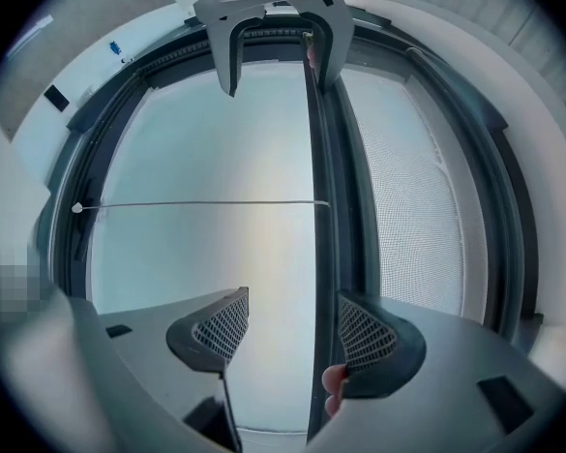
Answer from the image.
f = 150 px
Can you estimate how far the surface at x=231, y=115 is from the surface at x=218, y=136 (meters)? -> Just about 0.078 meters.
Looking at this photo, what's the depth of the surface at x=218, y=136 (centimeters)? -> I'd say 18.7 centimeters.
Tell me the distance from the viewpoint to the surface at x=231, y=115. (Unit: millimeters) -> Around 221 millimeters.
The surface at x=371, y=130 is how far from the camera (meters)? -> Maybe 0.200 meters.
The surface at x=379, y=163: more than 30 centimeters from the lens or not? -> No
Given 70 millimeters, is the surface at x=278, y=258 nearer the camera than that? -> No
